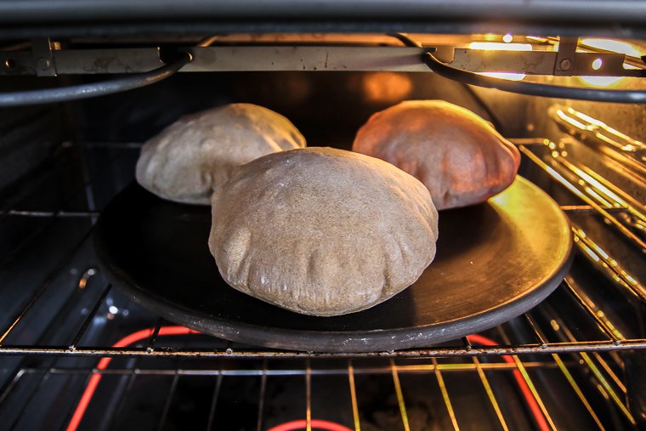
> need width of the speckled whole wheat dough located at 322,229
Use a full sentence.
The speckled whole wheat dough located at 322,229 is roughly 0.155 meters across.
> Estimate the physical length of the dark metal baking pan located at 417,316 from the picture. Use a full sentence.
The estimate for the length of the dark metal baking pan located at 417,316 is 0.340 meters.
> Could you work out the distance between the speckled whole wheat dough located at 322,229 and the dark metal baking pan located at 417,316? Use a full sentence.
The actual distance between the speckled whole wheat dough located at 322,229 and the dark metal baking pan located at 417,316 is close to 0.089 meters.
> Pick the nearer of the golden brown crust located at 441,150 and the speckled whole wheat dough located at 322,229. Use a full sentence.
Checking the golden brown crust located at 441,150 against the speckled whole wheat dough located at 322,229, the one with less depth is the speckled whole wheat dough.
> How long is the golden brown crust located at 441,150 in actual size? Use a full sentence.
At full length, the golden brown crust located at 441,150 measures close to 0.136 meters.
